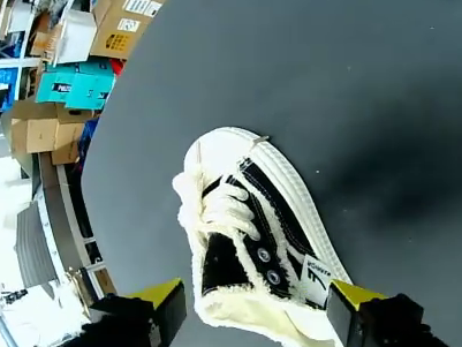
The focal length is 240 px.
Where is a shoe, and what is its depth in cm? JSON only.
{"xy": [254, 231], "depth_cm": 17.4}
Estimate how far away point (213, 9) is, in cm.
25.5
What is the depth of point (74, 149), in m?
1.538
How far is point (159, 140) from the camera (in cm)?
34.5
